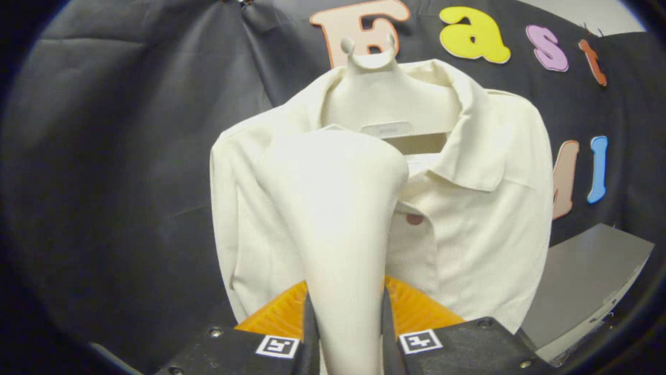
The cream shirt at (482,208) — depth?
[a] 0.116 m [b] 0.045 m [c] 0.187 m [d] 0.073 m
c
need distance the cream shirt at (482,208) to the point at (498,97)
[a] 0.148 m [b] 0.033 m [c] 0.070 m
a
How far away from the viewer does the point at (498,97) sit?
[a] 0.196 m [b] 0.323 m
a
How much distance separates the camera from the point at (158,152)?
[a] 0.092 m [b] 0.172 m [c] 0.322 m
c
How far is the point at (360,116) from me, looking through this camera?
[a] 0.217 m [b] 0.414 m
a
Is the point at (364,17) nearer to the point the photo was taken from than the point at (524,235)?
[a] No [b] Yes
a
